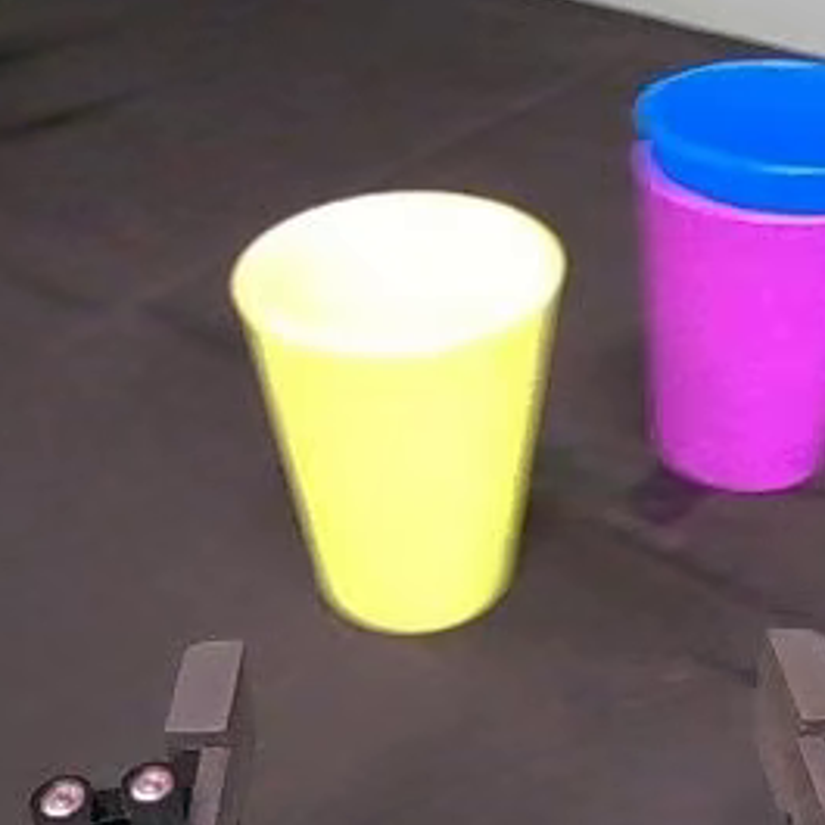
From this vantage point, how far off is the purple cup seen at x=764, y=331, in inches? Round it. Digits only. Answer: 11
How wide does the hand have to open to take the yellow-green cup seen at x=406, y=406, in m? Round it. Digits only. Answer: 0.06
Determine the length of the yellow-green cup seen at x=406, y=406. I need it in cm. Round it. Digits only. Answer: 10
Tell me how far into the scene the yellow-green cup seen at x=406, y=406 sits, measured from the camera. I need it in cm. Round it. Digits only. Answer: 23
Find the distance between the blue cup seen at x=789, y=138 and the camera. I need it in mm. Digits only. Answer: 298
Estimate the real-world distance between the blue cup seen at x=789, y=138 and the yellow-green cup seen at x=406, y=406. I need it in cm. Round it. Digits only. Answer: 13
